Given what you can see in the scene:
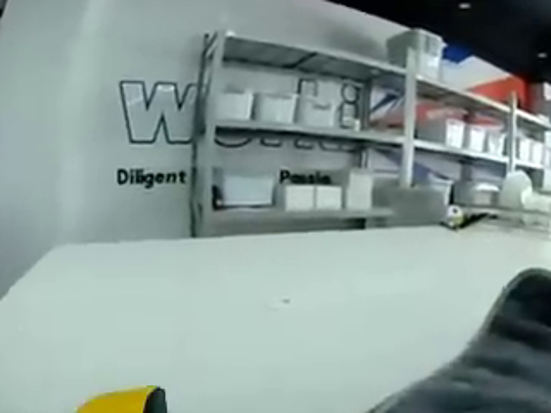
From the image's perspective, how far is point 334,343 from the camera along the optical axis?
1.239 ft

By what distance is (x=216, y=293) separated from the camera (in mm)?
564

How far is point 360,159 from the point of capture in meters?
3.269

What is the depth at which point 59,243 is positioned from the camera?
2.270 m

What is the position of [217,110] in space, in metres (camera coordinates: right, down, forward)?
(-0.394, -0.612, 2.308)

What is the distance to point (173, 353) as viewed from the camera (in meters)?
0.357

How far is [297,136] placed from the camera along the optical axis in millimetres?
3014

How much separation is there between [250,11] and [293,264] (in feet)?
8.737

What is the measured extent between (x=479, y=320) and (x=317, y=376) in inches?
9.72

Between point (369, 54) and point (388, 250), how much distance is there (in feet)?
9.429

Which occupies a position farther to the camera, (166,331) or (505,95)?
(505,95)

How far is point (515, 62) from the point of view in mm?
3915

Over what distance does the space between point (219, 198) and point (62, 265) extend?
1.785 m

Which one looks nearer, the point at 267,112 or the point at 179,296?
the point at 179,296

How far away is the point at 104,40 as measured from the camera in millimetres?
2313

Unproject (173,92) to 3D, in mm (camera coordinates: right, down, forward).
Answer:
(-805, -847, 2594)
